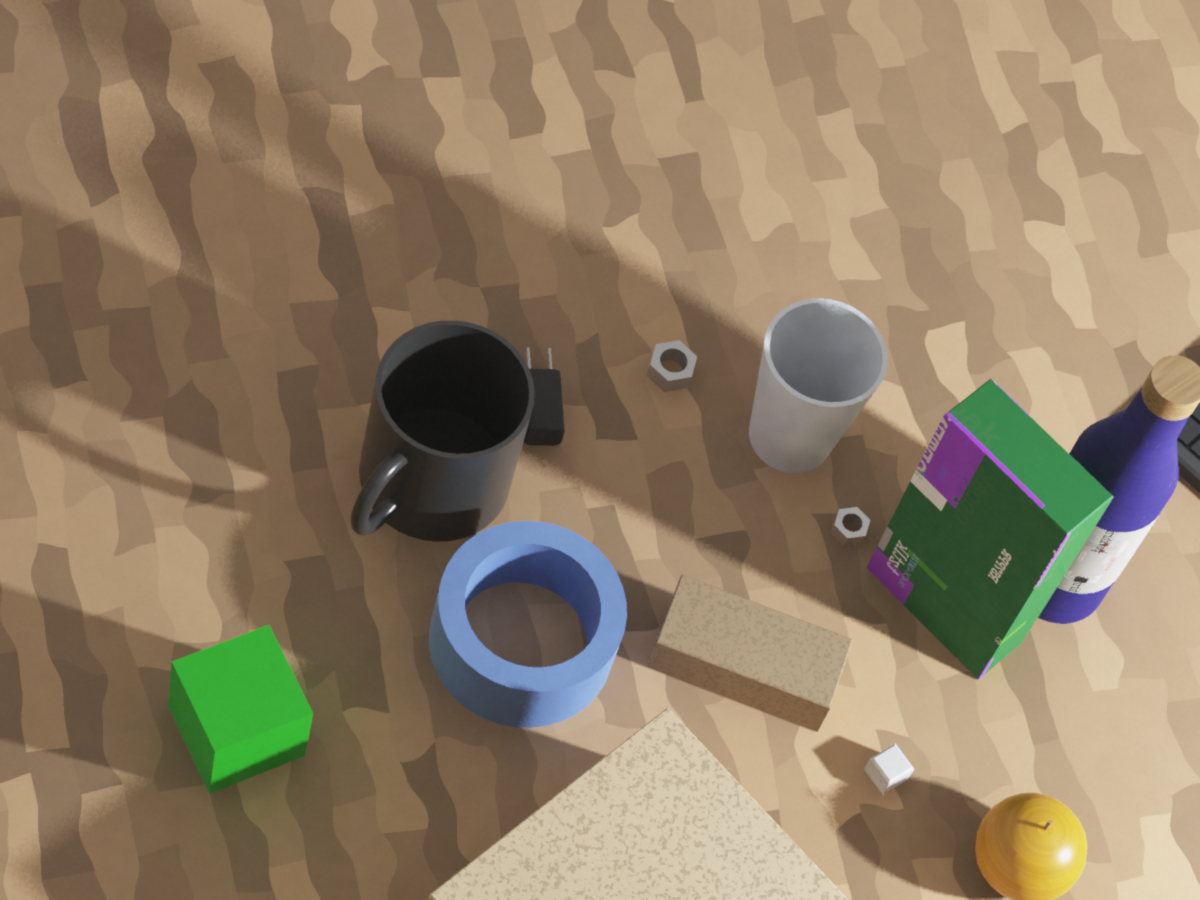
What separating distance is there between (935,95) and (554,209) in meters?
0.27

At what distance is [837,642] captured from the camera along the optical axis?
1.78 meters

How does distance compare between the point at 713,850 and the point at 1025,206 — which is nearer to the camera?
the point at 713,850

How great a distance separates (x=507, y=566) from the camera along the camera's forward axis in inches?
70.12

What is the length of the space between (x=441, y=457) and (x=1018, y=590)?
323 mm

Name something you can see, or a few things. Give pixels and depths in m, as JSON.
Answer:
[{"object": "box", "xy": [987, 528], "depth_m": 1.718}]

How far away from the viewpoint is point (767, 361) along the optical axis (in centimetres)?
178.5

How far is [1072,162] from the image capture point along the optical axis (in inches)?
79.18

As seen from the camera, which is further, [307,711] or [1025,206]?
[1025,206]

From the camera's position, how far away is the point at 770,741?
1.78 metres

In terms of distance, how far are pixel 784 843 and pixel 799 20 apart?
0.61 m

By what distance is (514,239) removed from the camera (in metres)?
1.92

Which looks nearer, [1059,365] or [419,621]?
[419,621]

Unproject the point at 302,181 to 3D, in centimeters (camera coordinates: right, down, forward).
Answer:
(-18.0, -16.2, 191.2)

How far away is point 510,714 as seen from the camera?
1744mm

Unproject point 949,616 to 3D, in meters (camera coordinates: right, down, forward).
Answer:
(0.199, 0.095, 1.801)

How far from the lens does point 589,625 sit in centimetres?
178.2

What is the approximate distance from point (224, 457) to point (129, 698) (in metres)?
0.16
